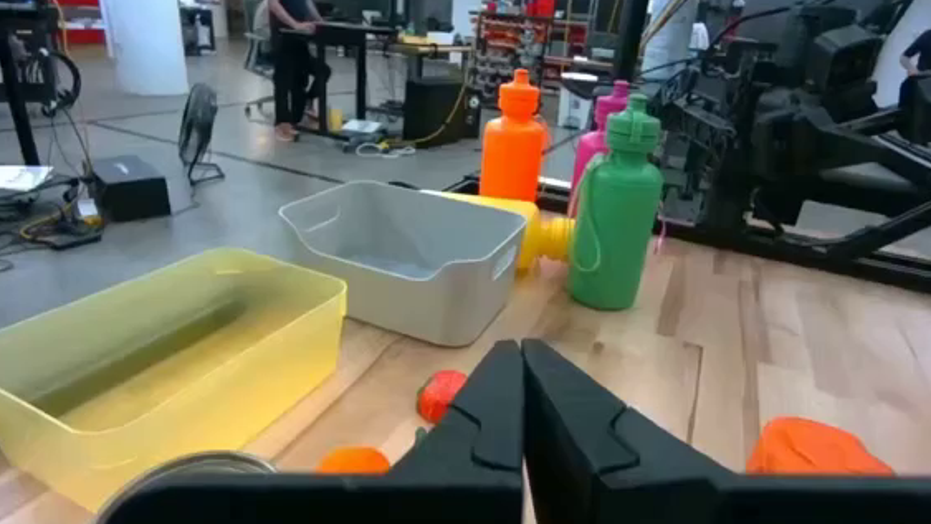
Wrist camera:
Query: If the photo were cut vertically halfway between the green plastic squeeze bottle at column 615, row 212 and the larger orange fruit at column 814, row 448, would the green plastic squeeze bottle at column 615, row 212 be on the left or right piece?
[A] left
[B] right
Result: A
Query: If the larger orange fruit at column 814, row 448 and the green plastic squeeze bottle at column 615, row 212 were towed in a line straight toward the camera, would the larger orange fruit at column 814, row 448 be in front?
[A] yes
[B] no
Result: A
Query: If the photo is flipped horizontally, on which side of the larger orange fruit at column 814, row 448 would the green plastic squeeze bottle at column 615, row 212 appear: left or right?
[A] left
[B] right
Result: B
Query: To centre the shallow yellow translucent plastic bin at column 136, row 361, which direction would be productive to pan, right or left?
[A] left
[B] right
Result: A
